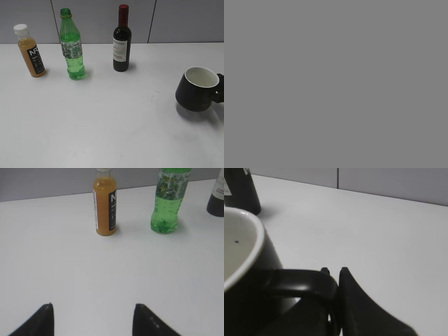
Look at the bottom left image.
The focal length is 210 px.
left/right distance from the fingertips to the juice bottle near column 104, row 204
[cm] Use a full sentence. Centering the tool tip on the juice bottle near column 104, row 204 calls for a sideways translation of 2.8 centimeters right.
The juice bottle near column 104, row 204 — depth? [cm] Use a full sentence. In this image, the depth of the juice bottle near column 104, row 204 is roughly 42.3 centimeters.
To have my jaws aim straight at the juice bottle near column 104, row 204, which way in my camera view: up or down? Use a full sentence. Pointing the TCP at the juice bottle near column 104, row 204 means moving it in the image up.
